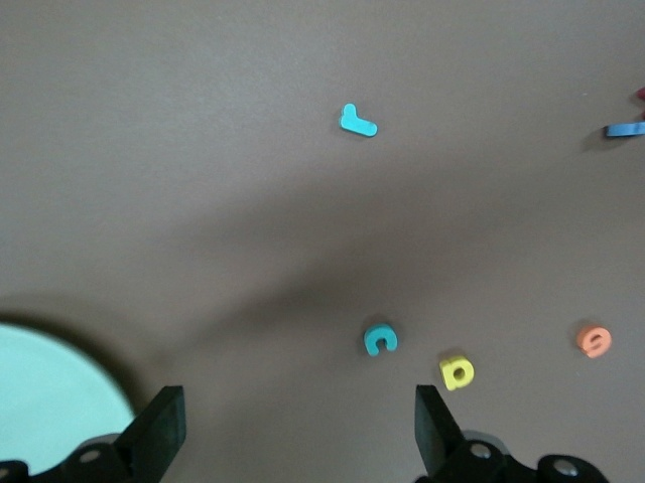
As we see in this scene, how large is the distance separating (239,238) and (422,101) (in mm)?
156

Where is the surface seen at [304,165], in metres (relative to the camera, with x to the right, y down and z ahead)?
(-0.014, -0.054, 0.263)

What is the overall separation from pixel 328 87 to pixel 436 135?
82mm

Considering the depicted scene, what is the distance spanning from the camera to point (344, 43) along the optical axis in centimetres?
24.9

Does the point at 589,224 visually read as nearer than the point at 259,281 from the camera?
No

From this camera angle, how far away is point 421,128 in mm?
268

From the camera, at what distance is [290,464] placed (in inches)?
12.34

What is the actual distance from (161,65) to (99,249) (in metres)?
0.12

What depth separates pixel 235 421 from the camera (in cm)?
29.8

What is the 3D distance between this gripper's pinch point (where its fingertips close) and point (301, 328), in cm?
12.5

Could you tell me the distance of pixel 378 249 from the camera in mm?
283

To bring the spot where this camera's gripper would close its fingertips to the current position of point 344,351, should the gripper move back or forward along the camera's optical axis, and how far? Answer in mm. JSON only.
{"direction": "forward", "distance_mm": 133}

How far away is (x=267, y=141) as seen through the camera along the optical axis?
0.26 metres

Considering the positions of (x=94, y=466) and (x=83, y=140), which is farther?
(x=83, y=140)

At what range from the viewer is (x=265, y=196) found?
0.867ft

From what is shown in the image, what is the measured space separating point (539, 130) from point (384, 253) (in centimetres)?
14.3

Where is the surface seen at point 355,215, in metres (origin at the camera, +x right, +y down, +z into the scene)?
(0.021, -0.021, 0.275)

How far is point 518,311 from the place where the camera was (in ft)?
1.02

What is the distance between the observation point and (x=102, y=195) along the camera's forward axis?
0.821 ft

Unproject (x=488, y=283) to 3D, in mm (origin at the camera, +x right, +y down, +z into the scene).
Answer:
(126, 29, 301)

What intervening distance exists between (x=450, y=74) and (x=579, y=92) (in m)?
0.10

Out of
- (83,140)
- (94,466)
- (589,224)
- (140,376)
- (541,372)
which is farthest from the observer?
(541,372)

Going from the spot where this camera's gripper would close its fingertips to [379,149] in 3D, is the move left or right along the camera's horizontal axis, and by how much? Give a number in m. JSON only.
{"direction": "right", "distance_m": 0.047}

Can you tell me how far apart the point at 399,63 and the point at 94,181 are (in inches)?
8.35

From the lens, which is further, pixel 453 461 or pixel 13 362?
pixel 13 362

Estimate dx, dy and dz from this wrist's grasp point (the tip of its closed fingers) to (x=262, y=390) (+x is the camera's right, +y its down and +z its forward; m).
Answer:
(-0.038, 0.048, 0.132)

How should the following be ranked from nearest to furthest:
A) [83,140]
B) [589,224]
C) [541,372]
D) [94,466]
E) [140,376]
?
[94,466]
[83,140]
[140,376]
[589,224]
[541,372]
